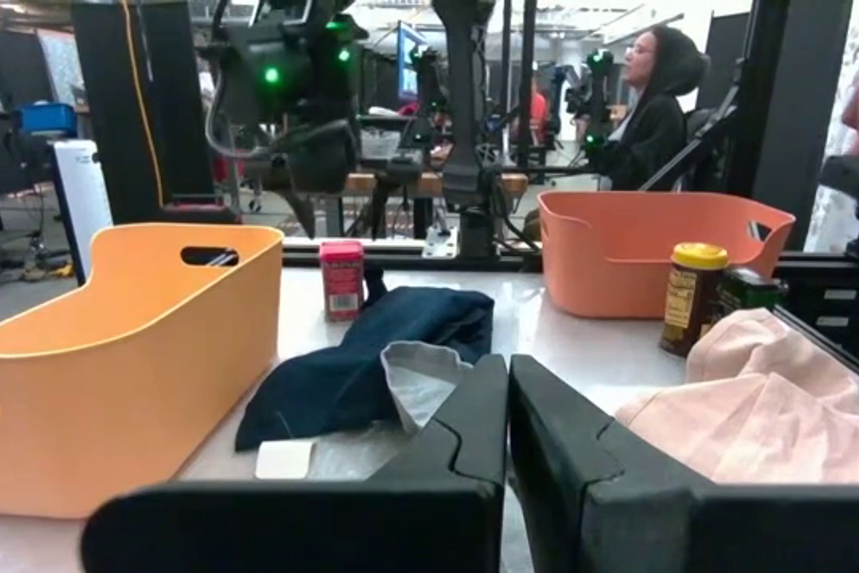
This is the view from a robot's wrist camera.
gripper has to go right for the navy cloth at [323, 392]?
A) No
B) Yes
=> A
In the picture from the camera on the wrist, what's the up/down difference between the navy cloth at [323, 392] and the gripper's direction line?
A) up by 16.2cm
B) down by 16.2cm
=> B
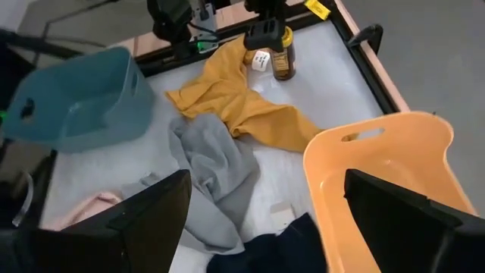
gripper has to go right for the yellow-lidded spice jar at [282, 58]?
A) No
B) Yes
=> B
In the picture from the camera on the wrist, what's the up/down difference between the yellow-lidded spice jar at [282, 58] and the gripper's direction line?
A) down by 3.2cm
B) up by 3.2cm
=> B
